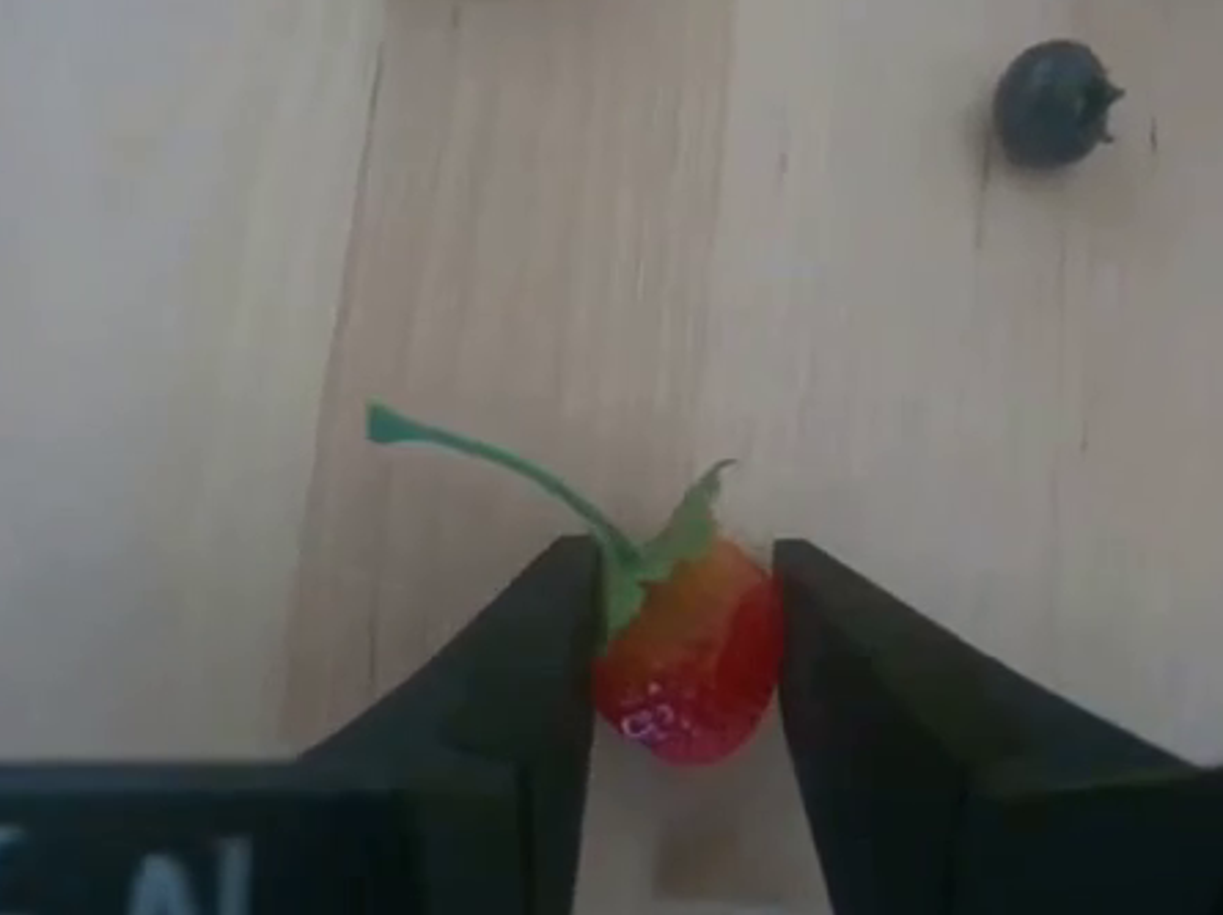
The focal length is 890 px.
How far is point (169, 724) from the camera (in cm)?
9.8
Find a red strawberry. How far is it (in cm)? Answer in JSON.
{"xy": [685, 663], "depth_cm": 9.2}
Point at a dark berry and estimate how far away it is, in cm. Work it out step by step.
Location: (1056, 100)
Opposite edges: (1020, 56), (1085, 158)
Apparent span = √((1085 − 1020)² + (158 − 56)²) = 121 px
Actual span ≈ 1.5 cm
Distance from the camera = focal length × actual span / apparent span = 890 × 1.5 / 121 = 11.0 cm
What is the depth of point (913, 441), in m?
0.11
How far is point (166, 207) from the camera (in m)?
0.11
